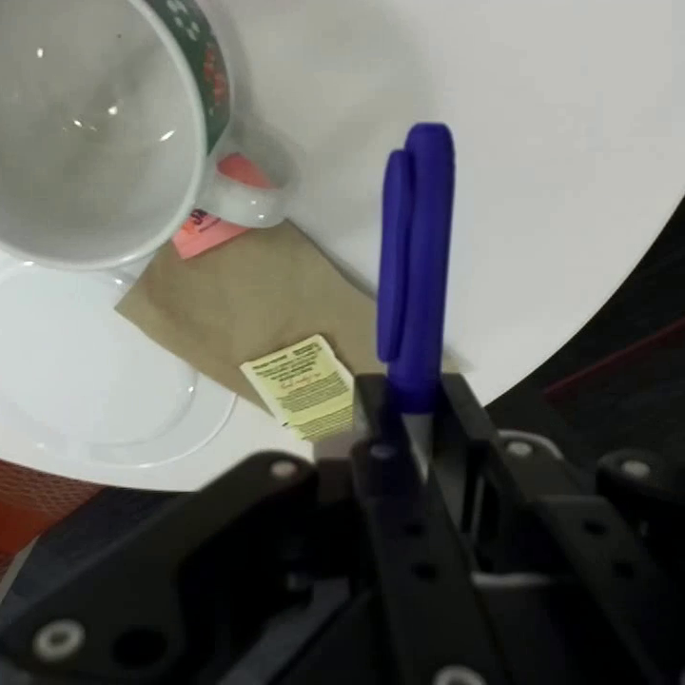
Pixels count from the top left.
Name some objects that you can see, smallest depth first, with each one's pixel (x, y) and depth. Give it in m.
- pink sweetener packet: [202, 231]; 0.357 m
- brown paper napkin: [255, 295]; 0.377 m
- yellow sweetener packet: [303, 384]; 0.405 m

